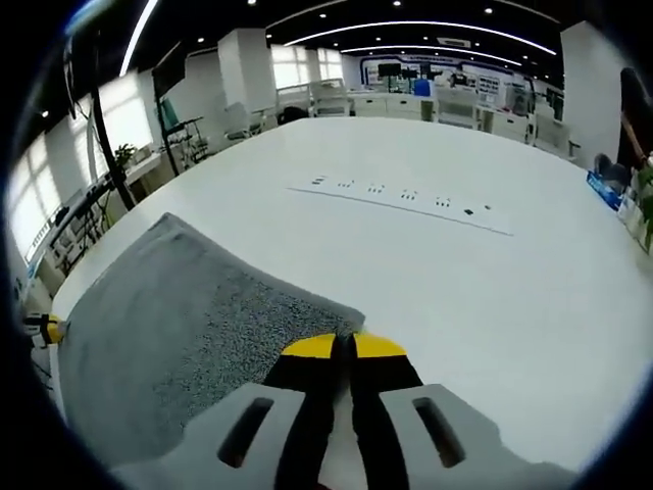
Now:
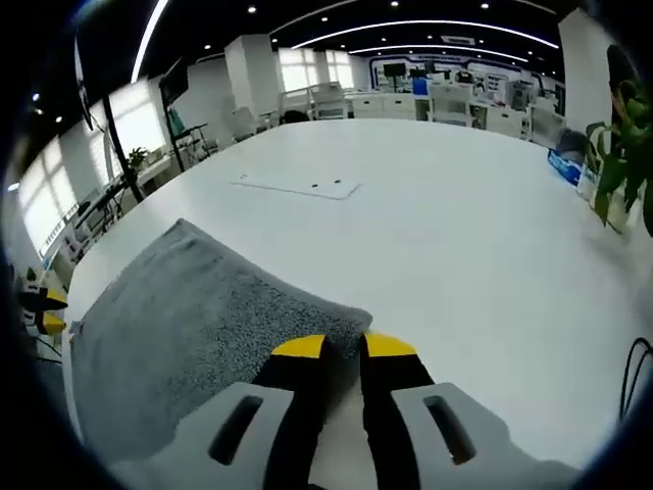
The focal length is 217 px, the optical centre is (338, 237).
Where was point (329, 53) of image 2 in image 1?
[320, 51]
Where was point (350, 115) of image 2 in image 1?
[352, 114]
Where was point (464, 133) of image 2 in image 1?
[518, 147]
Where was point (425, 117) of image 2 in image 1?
[430, 119]
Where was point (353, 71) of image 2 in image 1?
[344, 71]
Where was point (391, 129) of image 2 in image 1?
[453, 135]
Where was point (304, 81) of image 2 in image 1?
[295, 79]
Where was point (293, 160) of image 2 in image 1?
[382, 164]
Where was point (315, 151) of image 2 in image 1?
[400, 154]
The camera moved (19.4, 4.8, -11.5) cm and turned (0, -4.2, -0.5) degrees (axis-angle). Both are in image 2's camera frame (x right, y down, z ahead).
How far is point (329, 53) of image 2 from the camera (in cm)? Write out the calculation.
Match in image 1: (320, 51)
Lens distortion: too large to triangulate
Depth by eye ~ 471.1 cm
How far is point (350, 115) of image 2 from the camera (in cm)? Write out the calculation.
Match in image 1: (352, 114)
Lens distortion: too large to triangulate
Depth by eye ~ 247.6 cm
